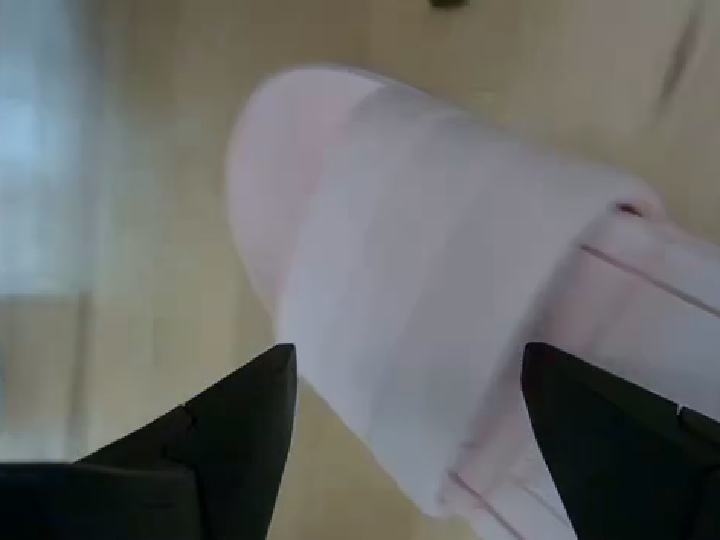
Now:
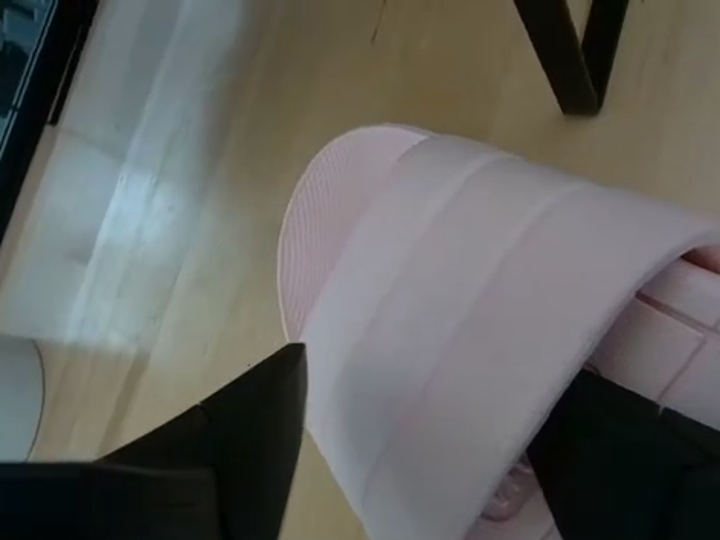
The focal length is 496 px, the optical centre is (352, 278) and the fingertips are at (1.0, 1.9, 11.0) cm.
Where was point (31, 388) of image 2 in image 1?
out of view
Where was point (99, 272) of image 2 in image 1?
[10, 221]
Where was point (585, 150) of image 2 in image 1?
[460, 41]
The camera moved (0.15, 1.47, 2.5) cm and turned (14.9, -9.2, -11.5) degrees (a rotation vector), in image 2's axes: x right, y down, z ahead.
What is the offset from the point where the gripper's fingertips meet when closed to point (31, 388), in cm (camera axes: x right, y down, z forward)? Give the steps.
Match in image 1: out of view, so can't triangulate
Estimated depth ~ 28.7 cm
Right of the camera ~ -18.8 cm
Down from the camera ~ 6.4 cm
Offset = (right, down, depth) - fingertips = (-18.8, 6.4, 28.7) - (1.0, 1.9, 11.0) = (-19.8, 4.5, 17.7) cm
Between the fingers? no
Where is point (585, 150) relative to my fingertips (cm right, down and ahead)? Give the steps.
Match in image 1: (460, 41)
Lens distortion: small
With the camera's turn undone = (460, 41) rotated by (-14.9, 9.2, 11.5) degrees = (567, 209)
Parallax in y = 209 - 150 = 59 px
Pixels from centre = 209 - 278 = -69 px
Depth = (focal length * move down - pixels from centre * move ahead) / parallax = (496 * 1.47 - (-69) * 2.5) / 59 = (729.12 - (-172.5)) / 59 = 901.62 / 59 = 15.3 cm
Right of the camera = (x - centre x) * depth / focal length = (585 - 352) * 15.3 / 496 = 7.2 cm
Down from the camera = (y - centre y) * depth / focal length = (150 - 278) * 15.3 / 496 = -3.9 cm
Offset = (right, down, depth) - fingertips = (7.2, -3.9, 15.3) - (1.0, 1.9, 11.0) = (6.2, -5.8, 4.3) cm
Between the fingers? no
